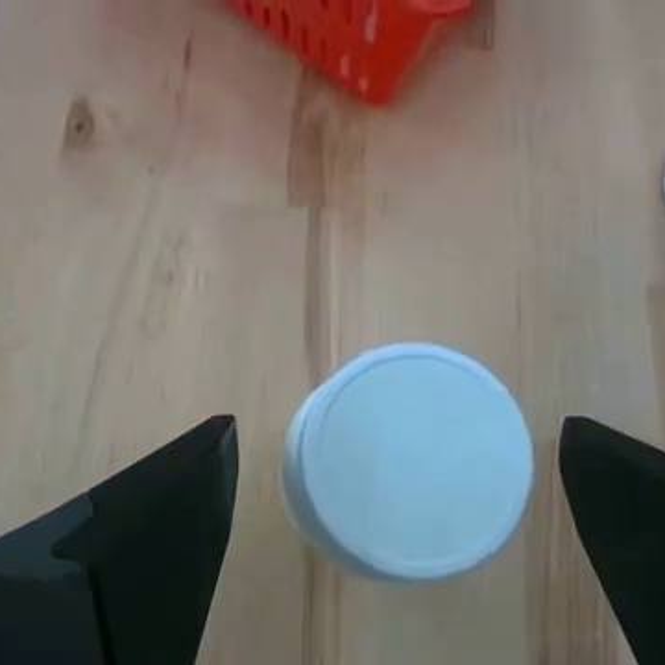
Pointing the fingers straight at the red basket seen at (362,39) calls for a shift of 0.7 cm to the left and 7.5 cm up.
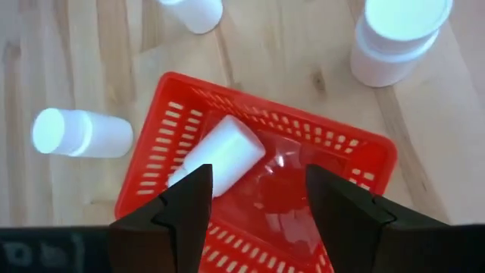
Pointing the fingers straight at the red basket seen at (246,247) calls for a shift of 0.7 cm to the left and 8.7 cm down.
